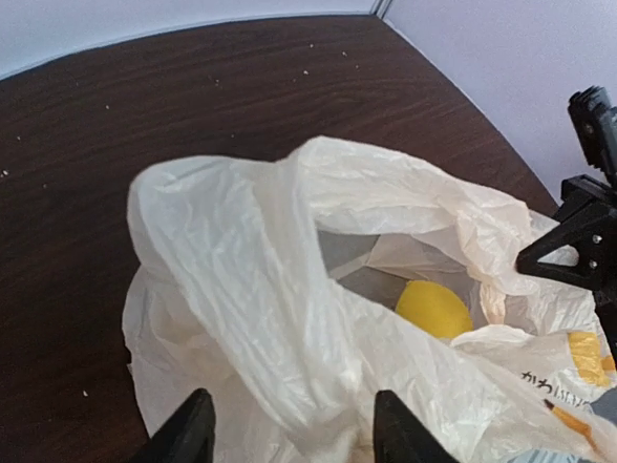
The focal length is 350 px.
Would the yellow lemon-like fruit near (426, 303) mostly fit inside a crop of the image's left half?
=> no
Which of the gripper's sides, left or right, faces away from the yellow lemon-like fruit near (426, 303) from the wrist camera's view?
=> left
